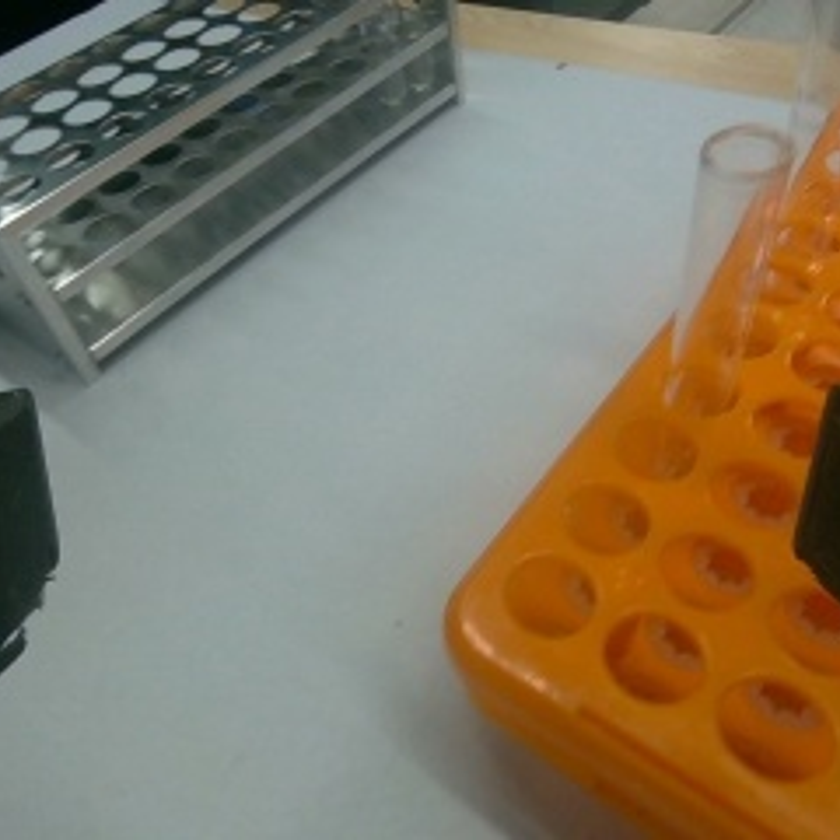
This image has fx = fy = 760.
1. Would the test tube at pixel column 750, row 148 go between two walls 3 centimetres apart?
Yes
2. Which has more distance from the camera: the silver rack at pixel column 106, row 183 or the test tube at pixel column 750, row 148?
The silver rack
